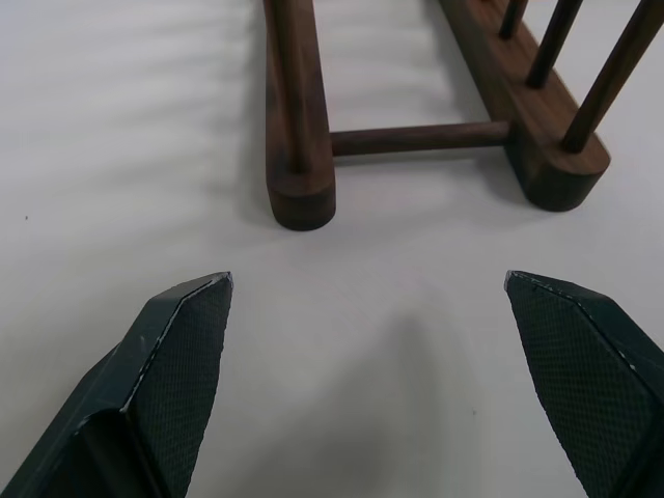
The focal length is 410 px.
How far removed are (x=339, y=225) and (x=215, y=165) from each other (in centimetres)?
6.0

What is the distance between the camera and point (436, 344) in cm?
12.1

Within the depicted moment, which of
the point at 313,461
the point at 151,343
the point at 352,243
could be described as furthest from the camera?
the point at 352,243

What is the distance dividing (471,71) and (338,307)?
14.7 centimetres

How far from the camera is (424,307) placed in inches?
5.06

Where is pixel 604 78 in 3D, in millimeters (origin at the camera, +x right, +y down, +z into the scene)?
(84, -54, 125)

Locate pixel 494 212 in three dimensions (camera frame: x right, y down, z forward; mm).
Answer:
(61, -14, 153)

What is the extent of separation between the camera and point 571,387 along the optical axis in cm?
7.5

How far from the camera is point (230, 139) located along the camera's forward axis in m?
0.176

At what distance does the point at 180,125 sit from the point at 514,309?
0.158 m

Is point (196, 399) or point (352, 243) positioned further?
point (352, 243)

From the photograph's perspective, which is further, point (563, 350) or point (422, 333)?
point (422, 333)

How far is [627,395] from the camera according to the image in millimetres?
61

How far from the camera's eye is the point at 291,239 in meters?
0.145

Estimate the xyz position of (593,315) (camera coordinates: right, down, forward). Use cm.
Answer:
(4.6, 1.2, 7.2)

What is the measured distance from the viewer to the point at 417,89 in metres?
0.200

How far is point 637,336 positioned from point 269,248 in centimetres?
10.7

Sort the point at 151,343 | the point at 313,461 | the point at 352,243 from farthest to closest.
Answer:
the point at 352,243, the point at 313,461, the point at 151,343

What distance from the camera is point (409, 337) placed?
12.3 cm

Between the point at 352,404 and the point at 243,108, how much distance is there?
14.1 cm

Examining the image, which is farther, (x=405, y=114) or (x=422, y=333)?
(x=405, y=114)

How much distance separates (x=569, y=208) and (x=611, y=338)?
99 millimetres

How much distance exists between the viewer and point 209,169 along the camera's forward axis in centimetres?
16.6
